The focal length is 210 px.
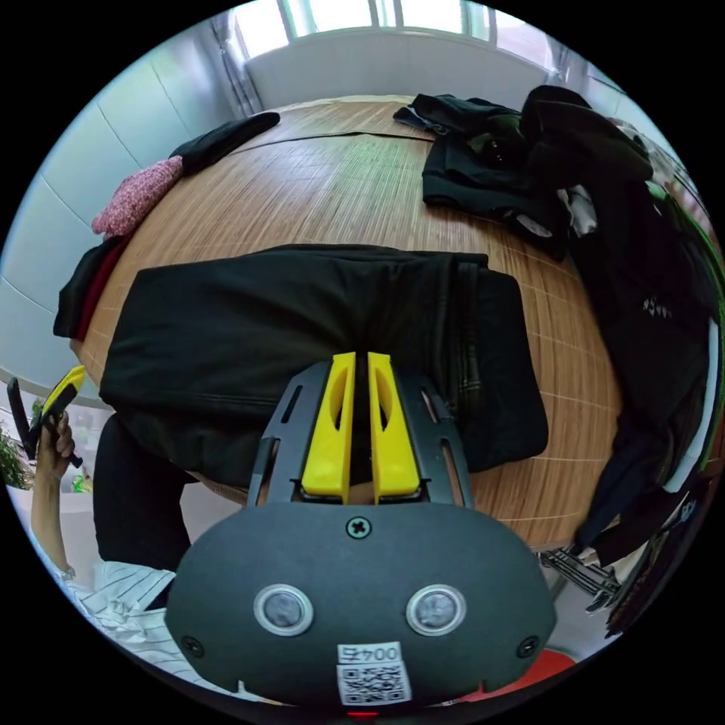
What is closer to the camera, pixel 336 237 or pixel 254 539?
pixel 254 539

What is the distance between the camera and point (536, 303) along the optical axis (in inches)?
9.82

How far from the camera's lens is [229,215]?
1.120ft

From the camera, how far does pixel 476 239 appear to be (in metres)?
0.28

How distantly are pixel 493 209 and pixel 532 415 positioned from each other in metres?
0.34

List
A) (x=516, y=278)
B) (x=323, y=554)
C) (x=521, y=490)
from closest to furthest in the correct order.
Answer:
(x=323, y=554) → (x=521, y=490) → (x=516, y=278)

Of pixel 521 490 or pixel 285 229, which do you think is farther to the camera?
pixel 285 229

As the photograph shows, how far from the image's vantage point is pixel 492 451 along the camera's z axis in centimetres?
17.6

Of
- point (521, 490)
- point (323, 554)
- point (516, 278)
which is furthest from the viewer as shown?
point (516, 278)

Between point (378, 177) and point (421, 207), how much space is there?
12.9cm

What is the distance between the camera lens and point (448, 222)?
29.4 centimetres

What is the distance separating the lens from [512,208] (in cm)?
24.6

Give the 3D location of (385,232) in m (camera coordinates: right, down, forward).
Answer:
(0.038, -0.214, 0.293)

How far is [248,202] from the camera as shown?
34.6 centimetres

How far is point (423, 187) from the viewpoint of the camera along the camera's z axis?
305 mm

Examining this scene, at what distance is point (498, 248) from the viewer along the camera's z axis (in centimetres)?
27.7

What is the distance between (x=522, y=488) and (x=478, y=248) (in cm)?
35.3

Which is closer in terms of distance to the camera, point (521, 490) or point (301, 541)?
point (301, 541)

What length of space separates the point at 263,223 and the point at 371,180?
0.23 meters

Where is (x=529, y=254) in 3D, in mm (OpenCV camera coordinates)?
(297, -200, 272)

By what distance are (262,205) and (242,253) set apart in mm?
139

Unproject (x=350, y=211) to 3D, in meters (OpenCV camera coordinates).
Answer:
(-0.019, -0.270, 0.308)

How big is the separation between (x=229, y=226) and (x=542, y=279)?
59.7 cm
